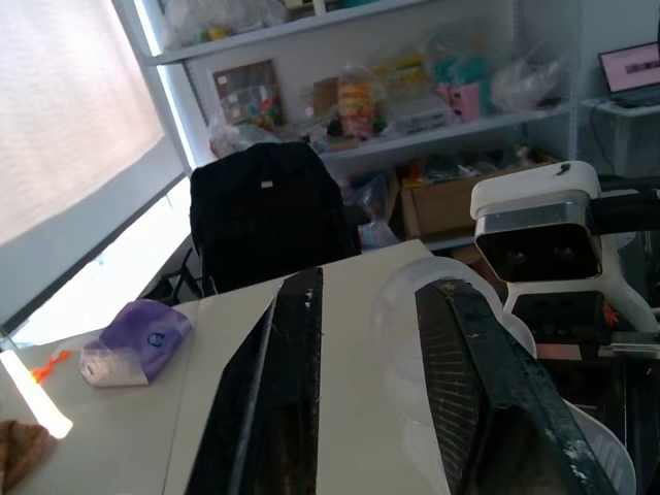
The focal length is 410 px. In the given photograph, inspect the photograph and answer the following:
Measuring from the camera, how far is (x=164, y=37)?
55.90 inches

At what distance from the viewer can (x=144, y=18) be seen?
144.4 centimetres

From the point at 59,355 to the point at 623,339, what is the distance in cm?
71.8

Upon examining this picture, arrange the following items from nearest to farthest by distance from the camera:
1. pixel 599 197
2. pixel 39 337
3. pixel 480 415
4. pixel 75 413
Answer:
pixel 480 415
pixel 599 197
pixel 75 413
pixel 39 337

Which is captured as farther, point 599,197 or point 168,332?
point 168,332

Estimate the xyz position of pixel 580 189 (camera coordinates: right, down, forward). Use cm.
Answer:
(9.4, -2.2, 15.2)

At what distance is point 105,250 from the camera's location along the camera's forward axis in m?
1.290

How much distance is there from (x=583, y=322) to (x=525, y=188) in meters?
0.061

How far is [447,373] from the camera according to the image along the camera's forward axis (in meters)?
0.077

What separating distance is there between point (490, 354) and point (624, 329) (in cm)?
14.8

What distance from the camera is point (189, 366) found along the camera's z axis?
1.758ft

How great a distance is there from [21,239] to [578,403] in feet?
3.911

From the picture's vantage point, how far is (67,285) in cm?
110.9

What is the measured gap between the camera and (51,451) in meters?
0.448

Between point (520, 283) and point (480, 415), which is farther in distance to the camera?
point (520, 283)

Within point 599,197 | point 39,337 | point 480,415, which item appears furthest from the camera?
point 39,337

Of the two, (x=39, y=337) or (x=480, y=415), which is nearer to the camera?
(x=480, y=415)

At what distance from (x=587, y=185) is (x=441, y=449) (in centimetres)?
12.2

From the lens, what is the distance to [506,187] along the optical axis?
0.536 feet

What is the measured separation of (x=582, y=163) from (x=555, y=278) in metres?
0.049

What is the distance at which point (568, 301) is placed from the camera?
0.569ft

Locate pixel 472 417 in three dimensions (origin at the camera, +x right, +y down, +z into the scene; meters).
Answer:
(0.023, 0.027, 0.063)

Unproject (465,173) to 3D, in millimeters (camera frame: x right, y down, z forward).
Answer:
(536, -294, 1598)
